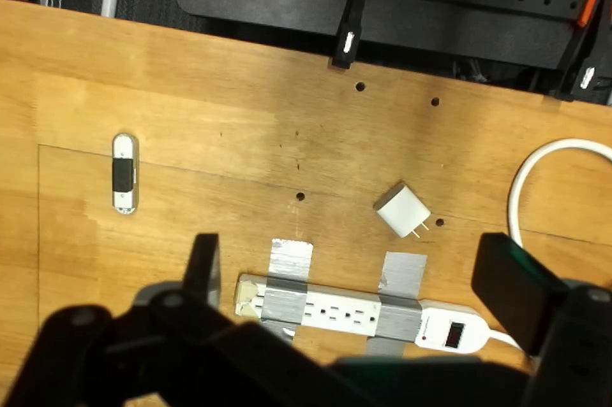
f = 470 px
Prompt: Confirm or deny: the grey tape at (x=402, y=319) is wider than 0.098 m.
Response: no

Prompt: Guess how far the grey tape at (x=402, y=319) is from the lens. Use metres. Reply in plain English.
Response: It's 0.531 m away.

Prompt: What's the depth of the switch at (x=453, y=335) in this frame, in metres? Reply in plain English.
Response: Approximately 0.534 m.

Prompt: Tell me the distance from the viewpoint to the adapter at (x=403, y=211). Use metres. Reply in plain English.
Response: About 0.505 m.

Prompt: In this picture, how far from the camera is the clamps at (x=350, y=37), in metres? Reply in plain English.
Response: Roughly 0.471 m.

